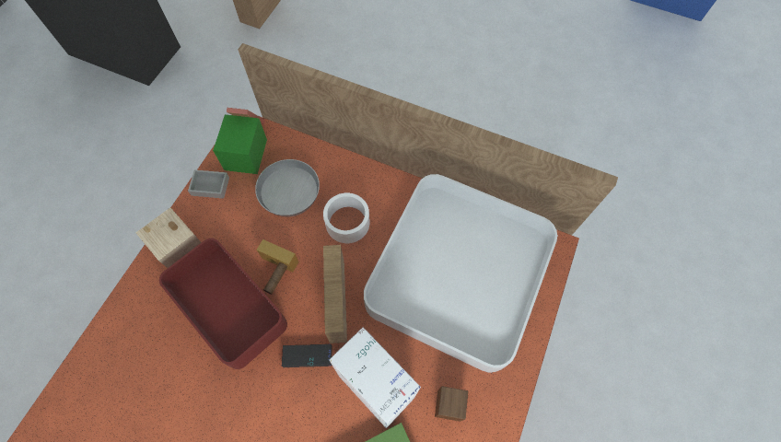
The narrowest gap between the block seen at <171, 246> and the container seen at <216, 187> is 56mm.
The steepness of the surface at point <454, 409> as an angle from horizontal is 0°.
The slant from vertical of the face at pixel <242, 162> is 0°.
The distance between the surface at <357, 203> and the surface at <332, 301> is 236mm.
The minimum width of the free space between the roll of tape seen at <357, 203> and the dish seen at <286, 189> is 34mm.
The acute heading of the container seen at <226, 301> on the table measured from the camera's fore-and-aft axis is 45°.
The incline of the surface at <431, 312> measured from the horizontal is 0°.
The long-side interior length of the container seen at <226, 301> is 219mm.
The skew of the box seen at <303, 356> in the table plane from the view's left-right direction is 2°.
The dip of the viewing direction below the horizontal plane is 65°.
